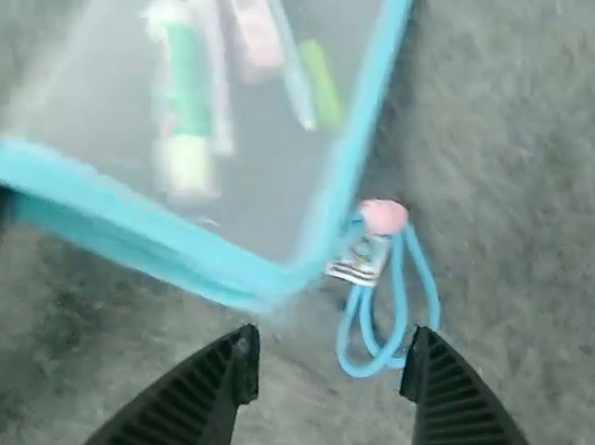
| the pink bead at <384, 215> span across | 2.4 cm |
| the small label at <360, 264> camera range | 26.6 cm |
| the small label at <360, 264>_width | 2.4 cm |
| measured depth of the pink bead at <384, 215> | 26.3 cm |
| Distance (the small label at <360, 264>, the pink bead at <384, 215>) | 2.9 cm |
